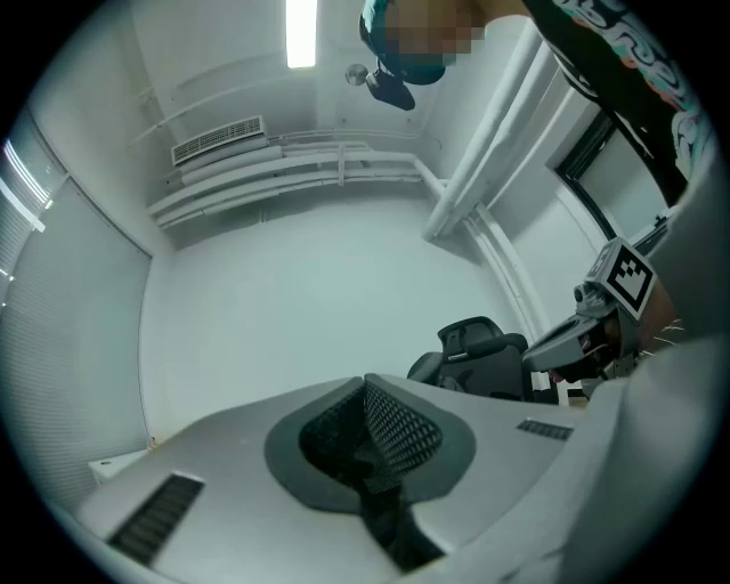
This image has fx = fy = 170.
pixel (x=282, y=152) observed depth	1.19 metres
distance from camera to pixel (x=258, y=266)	1.35 metres
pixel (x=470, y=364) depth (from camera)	0.61 metres
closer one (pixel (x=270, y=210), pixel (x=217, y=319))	pixel (x=217, y=319)
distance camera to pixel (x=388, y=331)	1.26 metres
